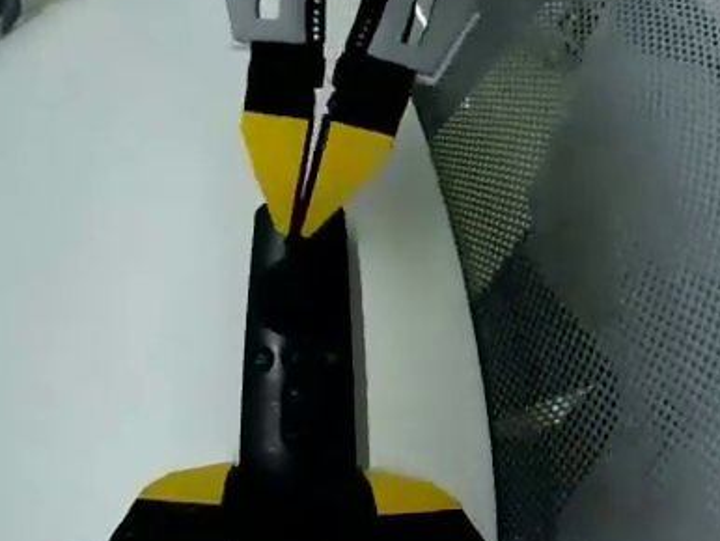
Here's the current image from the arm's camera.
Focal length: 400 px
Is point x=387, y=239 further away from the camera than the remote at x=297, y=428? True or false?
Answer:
true
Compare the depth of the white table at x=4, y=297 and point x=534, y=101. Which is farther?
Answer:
point x=534, y=101
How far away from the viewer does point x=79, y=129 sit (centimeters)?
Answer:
about 19.3 centimeters
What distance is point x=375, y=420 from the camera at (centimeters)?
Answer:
about 13.8 centimeters
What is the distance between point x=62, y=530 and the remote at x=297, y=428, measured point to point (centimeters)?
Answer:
about 10.9 centimeters
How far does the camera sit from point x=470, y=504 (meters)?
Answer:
about 0.126 meters
